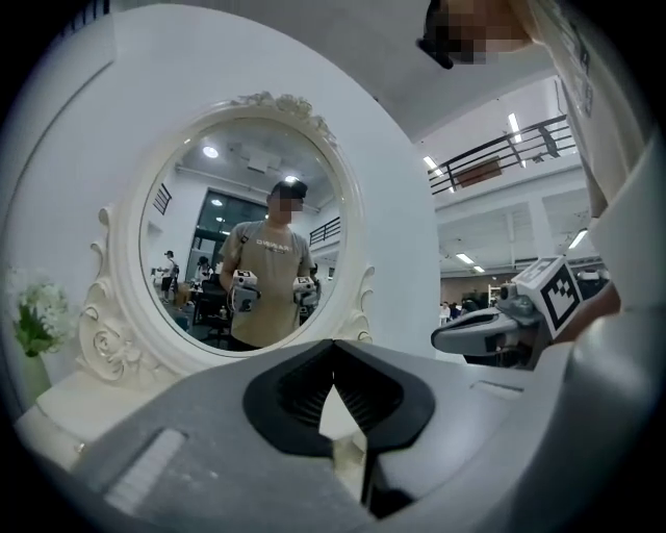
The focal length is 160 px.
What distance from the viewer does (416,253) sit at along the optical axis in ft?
2.114

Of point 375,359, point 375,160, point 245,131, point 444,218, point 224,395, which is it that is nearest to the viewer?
point 224,395

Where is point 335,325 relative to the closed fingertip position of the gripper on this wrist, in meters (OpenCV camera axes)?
(-0.003, 0.084, 0.229)

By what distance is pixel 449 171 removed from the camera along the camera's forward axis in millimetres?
2491

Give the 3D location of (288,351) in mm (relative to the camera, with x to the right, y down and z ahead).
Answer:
(-27, 53, 86)

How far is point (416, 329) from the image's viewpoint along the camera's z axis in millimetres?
592

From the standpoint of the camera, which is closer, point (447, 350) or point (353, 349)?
point (353, 349)

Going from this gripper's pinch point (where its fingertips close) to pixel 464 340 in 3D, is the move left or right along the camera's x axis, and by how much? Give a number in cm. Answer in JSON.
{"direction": "right", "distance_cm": 14.2}

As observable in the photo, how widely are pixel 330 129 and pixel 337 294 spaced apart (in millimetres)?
512

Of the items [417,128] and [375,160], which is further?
[417,128]

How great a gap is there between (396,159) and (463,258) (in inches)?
208.37

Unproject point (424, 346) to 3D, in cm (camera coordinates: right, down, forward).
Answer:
(42.2, 38.2, 62.3)

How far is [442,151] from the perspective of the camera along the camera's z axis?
11.004 ft

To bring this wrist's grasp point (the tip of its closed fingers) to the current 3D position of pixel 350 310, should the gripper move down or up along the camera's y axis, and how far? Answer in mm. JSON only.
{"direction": "down", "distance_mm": 60}

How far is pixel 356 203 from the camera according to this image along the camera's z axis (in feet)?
1.360

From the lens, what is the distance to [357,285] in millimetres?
386

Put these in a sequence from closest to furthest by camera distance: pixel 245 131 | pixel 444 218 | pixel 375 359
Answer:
1. pixel 375 359
2. pixel 245 131
3. pixel 444 218

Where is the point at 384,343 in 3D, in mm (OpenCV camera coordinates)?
(168, 258, 469)

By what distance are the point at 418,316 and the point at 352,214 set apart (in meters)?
0.515

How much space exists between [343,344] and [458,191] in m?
3.373

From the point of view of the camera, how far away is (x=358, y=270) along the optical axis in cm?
39.3

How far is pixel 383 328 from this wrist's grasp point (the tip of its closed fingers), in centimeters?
42.3

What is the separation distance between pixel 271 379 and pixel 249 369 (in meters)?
0.015

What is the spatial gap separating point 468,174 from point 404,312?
361.4 cm

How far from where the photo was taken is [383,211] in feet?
1.738

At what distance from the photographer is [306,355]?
0.271 feet
